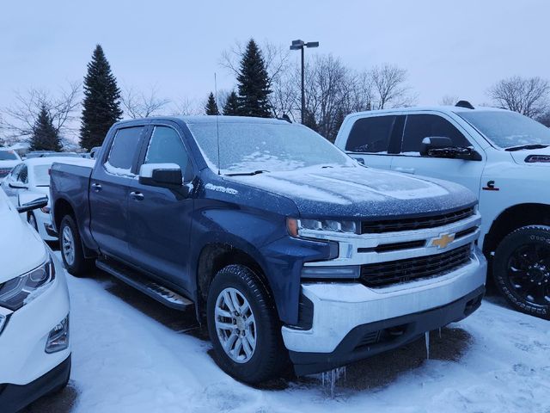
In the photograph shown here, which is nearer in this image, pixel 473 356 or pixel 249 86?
pixel 473 356

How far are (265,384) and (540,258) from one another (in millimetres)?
2772

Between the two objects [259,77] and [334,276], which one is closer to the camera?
[334,276]

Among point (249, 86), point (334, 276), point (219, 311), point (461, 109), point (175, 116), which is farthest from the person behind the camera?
point (249, 86)

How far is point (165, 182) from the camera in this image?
3.53 meters

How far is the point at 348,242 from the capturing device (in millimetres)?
2691

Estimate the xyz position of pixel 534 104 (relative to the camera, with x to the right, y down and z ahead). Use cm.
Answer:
(3766, -1480, 6806)

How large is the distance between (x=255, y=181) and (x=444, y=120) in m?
3.05

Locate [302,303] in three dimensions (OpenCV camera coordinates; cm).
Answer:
(15, 55, 268)

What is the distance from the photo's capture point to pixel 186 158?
3.77 m

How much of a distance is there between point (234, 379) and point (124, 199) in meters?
2.09

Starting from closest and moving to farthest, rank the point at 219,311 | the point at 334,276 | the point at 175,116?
the point at 334,276, the point at 219,311, the point at 175,116

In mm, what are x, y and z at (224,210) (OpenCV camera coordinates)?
(-347, 27, 3236)

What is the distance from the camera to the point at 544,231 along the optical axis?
4.11 m

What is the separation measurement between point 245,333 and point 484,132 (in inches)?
139

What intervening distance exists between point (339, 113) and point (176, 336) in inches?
1650

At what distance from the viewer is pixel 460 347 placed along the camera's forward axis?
3703 mm

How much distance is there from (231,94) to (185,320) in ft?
101

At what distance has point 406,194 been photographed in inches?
121

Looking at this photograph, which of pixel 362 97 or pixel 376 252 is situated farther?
pixel 362 97

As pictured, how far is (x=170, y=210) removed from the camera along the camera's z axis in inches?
147

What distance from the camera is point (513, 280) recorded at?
440 centimetres

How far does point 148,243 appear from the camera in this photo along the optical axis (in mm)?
4059
